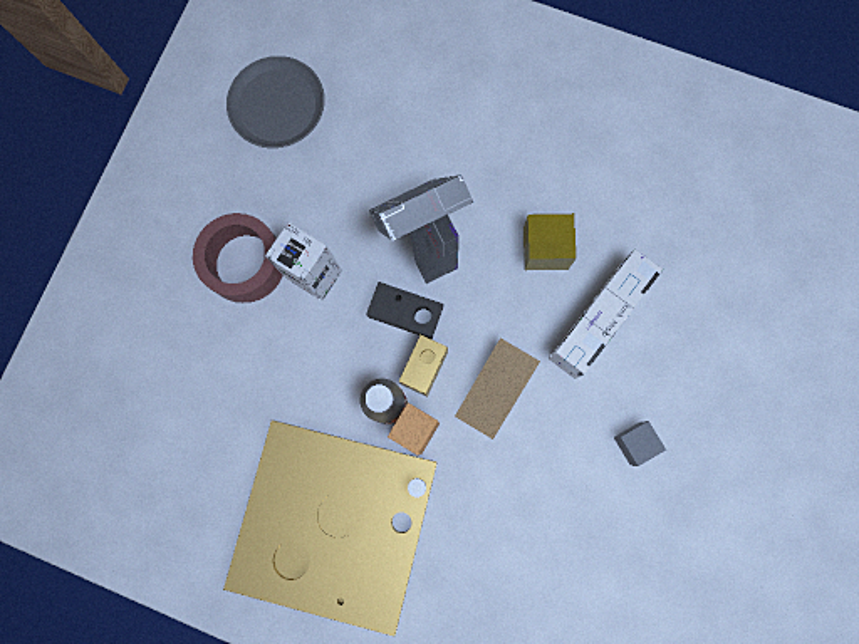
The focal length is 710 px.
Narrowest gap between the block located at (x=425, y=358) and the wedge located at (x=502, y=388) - 4.2 cm
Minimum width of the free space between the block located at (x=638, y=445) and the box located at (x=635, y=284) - 8.5 cm
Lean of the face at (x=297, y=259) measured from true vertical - 90°
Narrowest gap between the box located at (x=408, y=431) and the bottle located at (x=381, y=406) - 0.6 cm
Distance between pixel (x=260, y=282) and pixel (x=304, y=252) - 10.2 cm
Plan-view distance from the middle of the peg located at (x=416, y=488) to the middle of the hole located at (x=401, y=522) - 4.6 cm
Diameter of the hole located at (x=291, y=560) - 4.5 cm
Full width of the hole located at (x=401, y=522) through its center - 2.5 cm
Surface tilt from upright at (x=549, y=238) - 90°
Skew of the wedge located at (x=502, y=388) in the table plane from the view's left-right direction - 59°
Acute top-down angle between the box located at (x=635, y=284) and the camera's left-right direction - 52°
